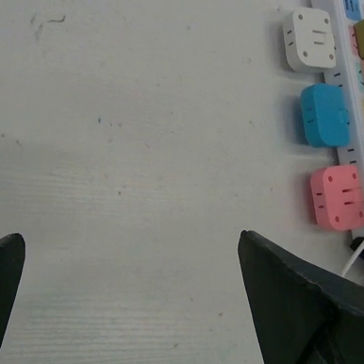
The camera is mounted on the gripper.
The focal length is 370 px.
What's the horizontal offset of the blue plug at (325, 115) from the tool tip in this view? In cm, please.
18.8 centimetres to the right.
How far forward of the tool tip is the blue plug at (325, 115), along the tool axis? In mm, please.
Around 215 millimetres.
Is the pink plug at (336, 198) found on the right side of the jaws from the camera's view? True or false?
True.
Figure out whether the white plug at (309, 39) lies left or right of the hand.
Right.
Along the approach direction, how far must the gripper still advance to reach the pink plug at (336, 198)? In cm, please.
Around 15.1 centimetres.
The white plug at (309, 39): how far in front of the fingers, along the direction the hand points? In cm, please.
Around 29.3 centimetres.
